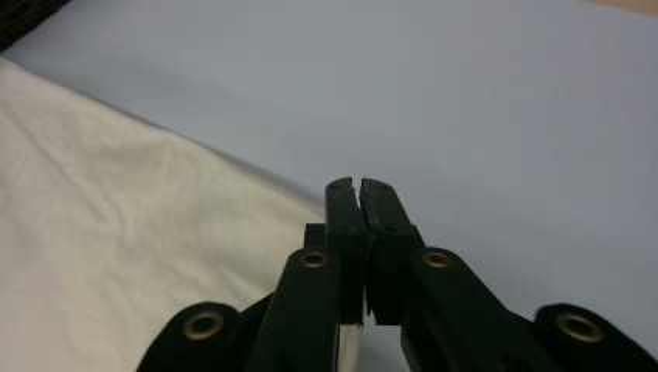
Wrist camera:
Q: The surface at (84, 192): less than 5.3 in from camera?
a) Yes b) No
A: b) No
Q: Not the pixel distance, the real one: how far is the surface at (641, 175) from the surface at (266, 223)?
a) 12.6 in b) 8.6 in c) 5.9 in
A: b) 8.6 in
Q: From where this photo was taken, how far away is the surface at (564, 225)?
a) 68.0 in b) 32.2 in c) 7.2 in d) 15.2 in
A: c) 7.2 in
